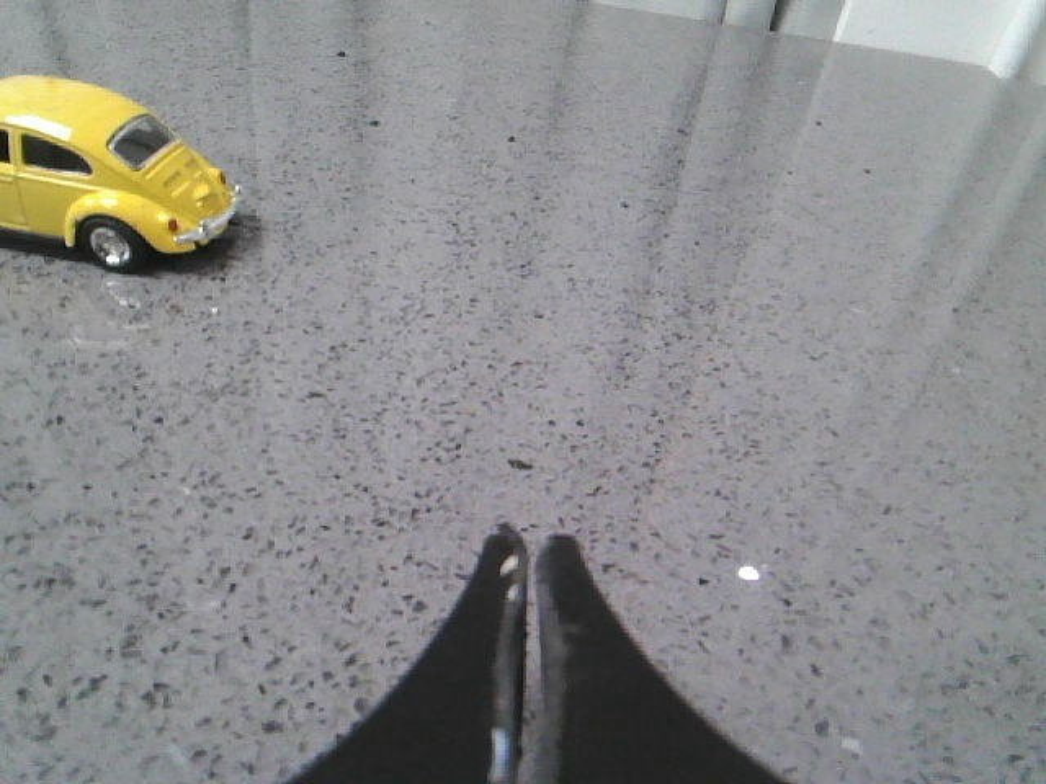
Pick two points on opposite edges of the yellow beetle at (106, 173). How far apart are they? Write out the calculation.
Actual size ≈ 4.7 cm
Edges: (79, 245), (133, 103)
Apparent size = sqrt((133 - 79)^2 + (245 - 103)^2) = 152 px
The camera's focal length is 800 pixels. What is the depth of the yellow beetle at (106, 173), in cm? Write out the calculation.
Depth = focal length * actual size / apparent size = 800 * 4.7 / 152 = 24.7 cm
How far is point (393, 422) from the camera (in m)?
0.219
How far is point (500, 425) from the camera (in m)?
0.225
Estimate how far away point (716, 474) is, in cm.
22.1
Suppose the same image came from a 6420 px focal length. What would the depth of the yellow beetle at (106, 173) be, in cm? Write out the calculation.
Depth = focal length * actual size / apparent size = 6420 * 4.7 / 152 = 198.5 cm
